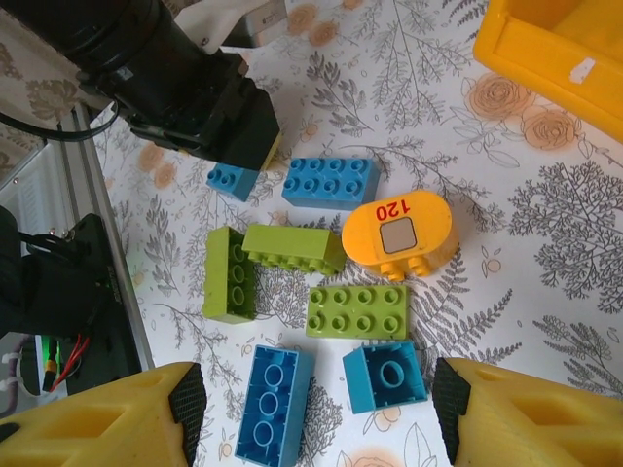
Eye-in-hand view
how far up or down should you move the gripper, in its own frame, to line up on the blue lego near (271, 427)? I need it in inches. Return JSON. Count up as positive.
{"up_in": -4.7}
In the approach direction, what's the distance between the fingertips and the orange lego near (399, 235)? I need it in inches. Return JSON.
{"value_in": 4.8}
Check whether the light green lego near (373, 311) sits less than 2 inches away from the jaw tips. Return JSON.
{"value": false}
